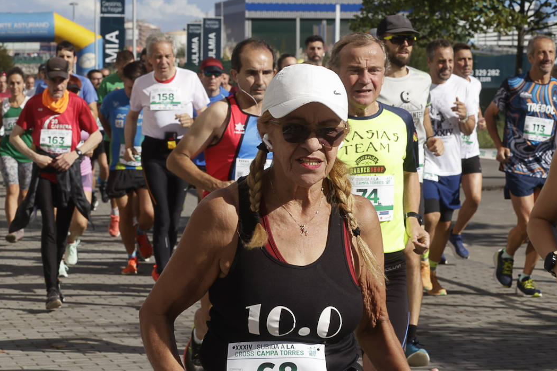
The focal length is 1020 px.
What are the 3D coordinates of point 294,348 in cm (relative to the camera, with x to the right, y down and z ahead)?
(4, 44, 275)

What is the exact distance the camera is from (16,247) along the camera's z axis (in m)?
12.4

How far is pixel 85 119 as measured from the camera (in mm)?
9181

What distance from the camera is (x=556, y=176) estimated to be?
355cm

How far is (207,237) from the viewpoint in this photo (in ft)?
8.91

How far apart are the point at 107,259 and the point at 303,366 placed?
889 cm

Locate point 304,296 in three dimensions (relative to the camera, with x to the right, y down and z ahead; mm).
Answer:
(70, 295, 2715)

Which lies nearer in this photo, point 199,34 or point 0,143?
point 0,143

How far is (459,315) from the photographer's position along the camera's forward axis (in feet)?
27.2

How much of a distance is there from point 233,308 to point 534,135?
7080 millimetres

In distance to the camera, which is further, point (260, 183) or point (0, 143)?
point (0, 143)

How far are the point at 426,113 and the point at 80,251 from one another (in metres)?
6.06

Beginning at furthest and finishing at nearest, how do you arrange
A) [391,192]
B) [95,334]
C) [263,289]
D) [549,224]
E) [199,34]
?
[199,34] > [95,334] > [391,192] > [549,224] > [263,289]

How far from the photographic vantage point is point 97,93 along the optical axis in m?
16.4

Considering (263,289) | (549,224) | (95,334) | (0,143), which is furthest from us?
(0,143)

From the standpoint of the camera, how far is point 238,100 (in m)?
6.13

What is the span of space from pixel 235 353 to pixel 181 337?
15.6 ft

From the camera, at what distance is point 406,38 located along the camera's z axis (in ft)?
21.4

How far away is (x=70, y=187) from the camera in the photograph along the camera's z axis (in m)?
8.71

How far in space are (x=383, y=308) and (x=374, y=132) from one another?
2.27 meters

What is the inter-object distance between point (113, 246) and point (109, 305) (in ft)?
12.6

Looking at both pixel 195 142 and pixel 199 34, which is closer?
pixel 195 142

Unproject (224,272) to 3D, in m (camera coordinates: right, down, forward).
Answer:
(-0.15, 0.23, 2.74)
